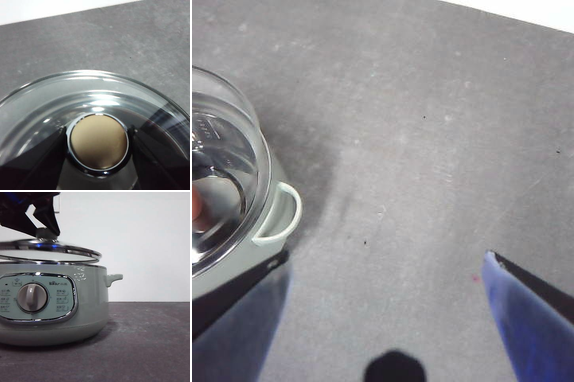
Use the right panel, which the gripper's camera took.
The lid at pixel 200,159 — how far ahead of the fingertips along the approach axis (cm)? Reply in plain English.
Counting only the direction the gripper points, the lid at pixel 200,159 is ahead of the jaw tips by 35.3 centimetres.

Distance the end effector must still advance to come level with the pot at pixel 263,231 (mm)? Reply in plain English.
The pot at pixel 263,231 lies ahead of the gripper tips, along the gripper axis, by 223 millimetres.

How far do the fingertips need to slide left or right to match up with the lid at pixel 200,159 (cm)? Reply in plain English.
To line the gripper up with the lid at pixel 200,159, it needs to move 25.4 centimetres to the left.

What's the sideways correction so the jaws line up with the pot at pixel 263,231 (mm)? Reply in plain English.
The off-center distance of the pot at pixel 263,231 from the gripper centerline is 132 millimetres to the left.

